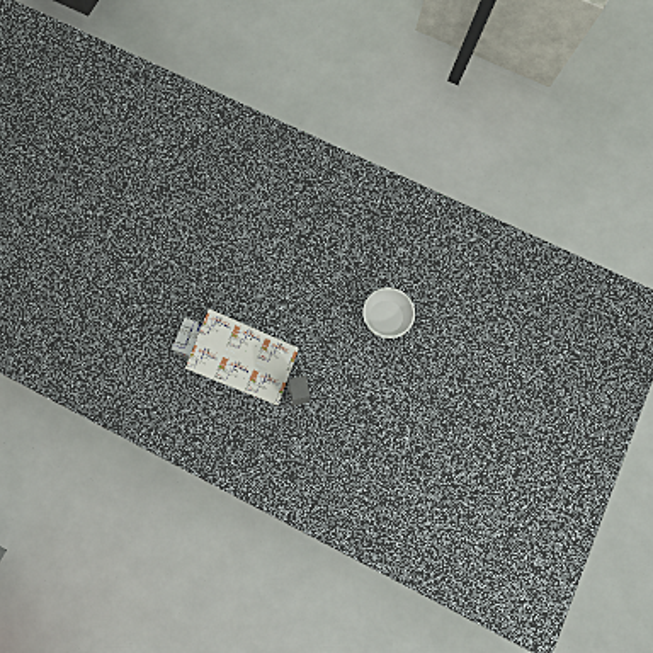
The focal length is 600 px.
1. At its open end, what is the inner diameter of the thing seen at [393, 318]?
9.7 centimetres.
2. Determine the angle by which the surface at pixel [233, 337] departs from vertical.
67 degrees.
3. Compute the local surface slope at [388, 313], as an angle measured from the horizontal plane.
0 degrees.
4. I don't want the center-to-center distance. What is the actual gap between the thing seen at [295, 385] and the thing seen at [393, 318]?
16.7 centimetres.
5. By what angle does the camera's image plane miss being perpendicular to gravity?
13 degrees.
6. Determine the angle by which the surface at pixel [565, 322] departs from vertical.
90 degrees.
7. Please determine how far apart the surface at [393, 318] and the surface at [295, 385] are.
27.6 centimetres.
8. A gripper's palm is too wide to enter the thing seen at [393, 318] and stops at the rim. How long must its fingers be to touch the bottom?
3.3 centimetres.
